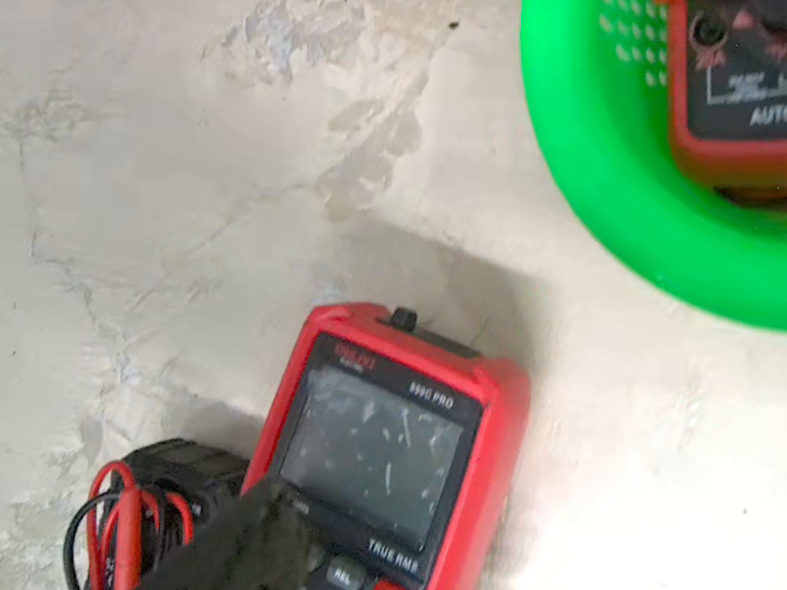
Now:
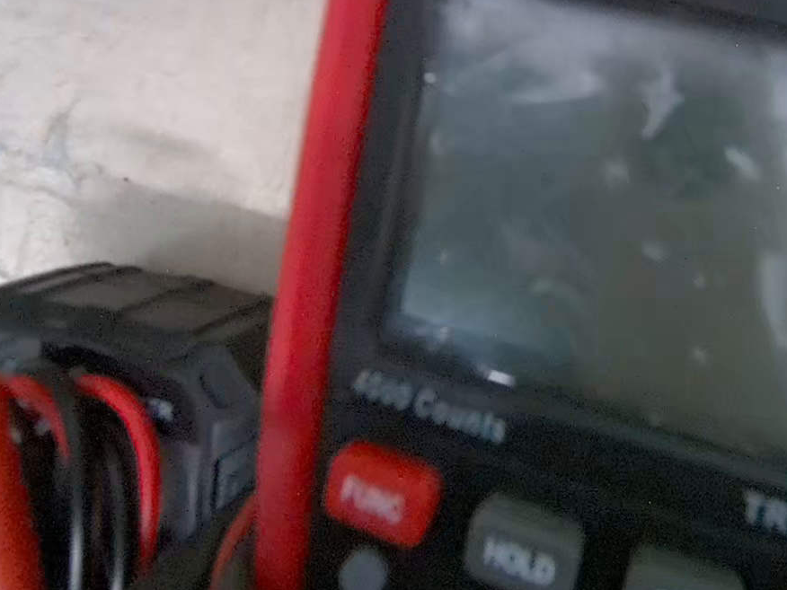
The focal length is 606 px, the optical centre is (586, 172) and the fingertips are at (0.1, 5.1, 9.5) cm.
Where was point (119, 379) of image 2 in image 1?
[181, 495]
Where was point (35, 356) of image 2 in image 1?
[149, 482]
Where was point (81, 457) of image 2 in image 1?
[163, 527]
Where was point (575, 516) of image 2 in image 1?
[323, 543]
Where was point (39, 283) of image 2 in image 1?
[153, 448]
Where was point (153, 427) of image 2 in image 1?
[191, 516]
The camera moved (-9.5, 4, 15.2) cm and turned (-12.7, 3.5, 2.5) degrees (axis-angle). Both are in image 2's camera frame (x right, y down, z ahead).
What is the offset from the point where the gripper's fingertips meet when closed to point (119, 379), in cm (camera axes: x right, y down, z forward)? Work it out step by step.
In image 1: (181, 495)
Lens distortion: small, but non-square pixels can throw off triangulation
Depth ≈ 9.9 cm
Right of the camera ≈ -7.7 cm
Down from the camera ≈ 3.2 cm
Offset = (right, down, depth) - fingertips = (-7.7, 3.2, 9.9) - (0.1, 5.1, 9.5) = (-7.8, -1.9, 0.4) cm
If I closed now, would that point be between the fingertips? no
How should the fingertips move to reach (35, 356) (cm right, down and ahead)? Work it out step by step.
In image 1: (149, 482)
Lens distortion: small, but non-square pixels can throw off triangulation
Depth ≈ 9.9 cm
Right of the camera ≈ -9.1 cm
Down from the camera ≈ 2.8 cm
Offset = (right, down, depth) - fingertips = (-9.1, 2.8, 9.9) - (0.1, 5.1, 9.5) = (-9.2, -2.3, 0.4) cm
If I closed now, would that point be between the fingertips? no
